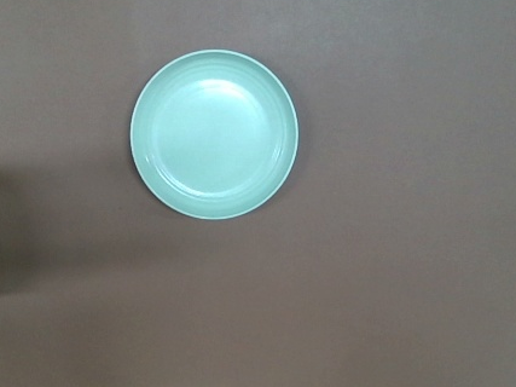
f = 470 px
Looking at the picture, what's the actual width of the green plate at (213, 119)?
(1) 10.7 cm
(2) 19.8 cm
(2)
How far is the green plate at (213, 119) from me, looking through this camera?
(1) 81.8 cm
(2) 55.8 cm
(2)
